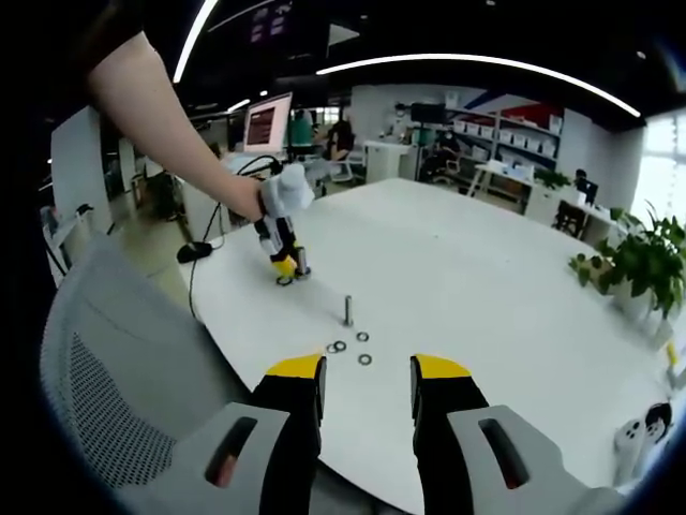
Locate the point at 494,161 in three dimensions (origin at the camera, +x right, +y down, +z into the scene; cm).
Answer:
(195.7, -137.5, 265.9)

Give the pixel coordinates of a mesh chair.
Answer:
(118, 386)

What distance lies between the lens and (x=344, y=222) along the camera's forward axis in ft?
2.28

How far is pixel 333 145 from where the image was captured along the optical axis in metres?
2.26

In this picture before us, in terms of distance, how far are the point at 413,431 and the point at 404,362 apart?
0.11m

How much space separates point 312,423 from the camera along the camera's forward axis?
0.06m

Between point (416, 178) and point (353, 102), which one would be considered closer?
point (416, 178)

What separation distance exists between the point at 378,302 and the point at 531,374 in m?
0.30

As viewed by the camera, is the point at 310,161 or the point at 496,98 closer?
the point at 310,161

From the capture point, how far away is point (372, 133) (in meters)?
5.53

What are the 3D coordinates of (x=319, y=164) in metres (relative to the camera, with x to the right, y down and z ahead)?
(-0.460, -1.056, 2.439)

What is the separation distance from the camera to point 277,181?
308 mm

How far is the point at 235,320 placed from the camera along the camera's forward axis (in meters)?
0.34

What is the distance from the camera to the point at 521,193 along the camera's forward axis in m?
3.68

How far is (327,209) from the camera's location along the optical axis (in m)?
0.79

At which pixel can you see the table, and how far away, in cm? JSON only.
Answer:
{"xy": [482, 279], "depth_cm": 46.3}

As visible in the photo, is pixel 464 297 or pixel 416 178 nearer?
pixel 464 297

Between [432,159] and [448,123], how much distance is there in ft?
4.26

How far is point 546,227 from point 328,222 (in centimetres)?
100.0
